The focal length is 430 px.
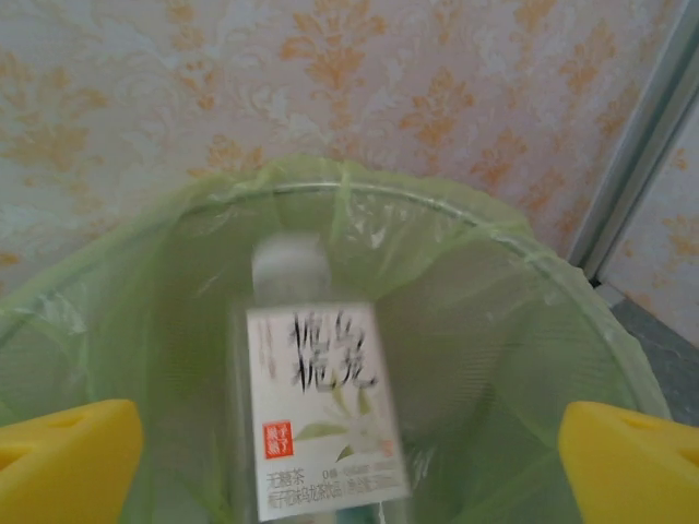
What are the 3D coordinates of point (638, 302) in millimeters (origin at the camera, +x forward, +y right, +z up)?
(514, 355, -48)

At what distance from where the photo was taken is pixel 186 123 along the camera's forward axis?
0.21m

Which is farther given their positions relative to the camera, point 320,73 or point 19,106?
point 320,73

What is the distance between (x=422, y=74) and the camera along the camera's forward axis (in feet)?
0.85

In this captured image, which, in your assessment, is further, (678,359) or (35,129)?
(678,359)

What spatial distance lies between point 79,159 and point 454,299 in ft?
0.64

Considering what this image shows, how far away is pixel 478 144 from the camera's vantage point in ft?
1.06

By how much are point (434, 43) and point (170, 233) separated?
182 mm

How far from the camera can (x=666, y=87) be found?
0.38 m

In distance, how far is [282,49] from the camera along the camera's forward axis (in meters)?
0.21

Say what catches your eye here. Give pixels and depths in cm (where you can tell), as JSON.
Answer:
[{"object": "bin", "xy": [513, 262], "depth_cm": 19.5}, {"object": "white label", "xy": [316, 404]}]

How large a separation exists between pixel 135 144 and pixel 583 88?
335 millimetres

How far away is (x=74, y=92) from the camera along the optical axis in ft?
0.58

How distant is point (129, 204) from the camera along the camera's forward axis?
0.22 meters

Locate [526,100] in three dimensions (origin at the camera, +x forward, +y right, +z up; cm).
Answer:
(31.9, 13.7, 12.1)

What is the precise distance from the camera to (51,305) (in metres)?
0.19

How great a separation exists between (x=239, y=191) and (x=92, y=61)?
0.08 meters

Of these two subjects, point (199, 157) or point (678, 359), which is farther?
point (678, 359)
